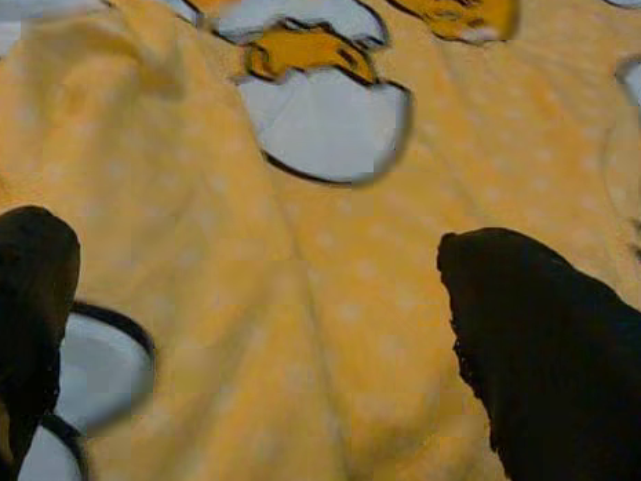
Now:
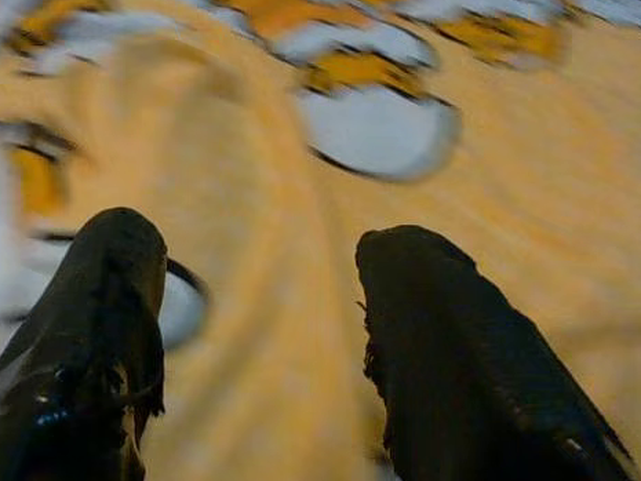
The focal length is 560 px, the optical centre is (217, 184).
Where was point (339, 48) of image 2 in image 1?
[285, 24]
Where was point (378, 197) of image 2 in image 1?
[332, 207]
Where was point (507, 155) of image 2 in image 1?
[468, 149]
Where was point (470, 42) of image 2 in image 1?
[422, 12]
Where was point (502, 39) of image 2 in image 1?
[455, 8]
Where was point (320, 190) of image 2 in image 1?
[268, 202]
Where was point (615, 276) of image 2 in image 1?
hidden
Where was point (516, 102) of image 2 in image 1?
[473, 85]
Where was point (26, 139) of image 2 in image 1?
out of view
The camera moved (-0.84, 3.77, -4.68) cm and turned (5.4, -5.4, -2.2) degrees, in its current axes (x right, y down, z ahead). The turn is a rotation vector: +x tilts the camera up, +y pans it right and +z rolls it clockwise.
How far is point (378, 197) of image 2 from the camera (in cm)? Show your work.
Match in image 1: (332, 207)
Lens distortion: small
Without the rotation = (332, 207) rotated by (-5.4, 5.4, 2.2) degrees = (388, 267)
Parallax in y = 267 - 197 = 70 px
Pixels from centre = 267 - 184 = 83 px
Depth = (focal length * move down - pixels from centre * move ahead) / parallax = (560 * 3.77 - 83 * (-4.68)) / 70 = (2111.2 - (-388.44)) / 70 = 2499.64 / 70 = 35.7 cm
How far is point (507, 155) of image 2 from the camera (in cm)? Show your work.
Match in image 1: (468, 149)
Lens distortion: small
Without the rotation = (468, 149) rotated by (-5.4, 5.4, 2.2) degrees = (534, 213)
Parallax in y = 213 - 155 = 58 px
Pixels from centre = 213 - 184 = 29 px
Depth = (focal length * move down - pixels from centre * move ahead) / parallax = (560 * 3.77 - 29 * (-4.68)) / 58 = (2111.2 - (-135.72)) / 58 = 2246.92 / 58 = 38.7 cm
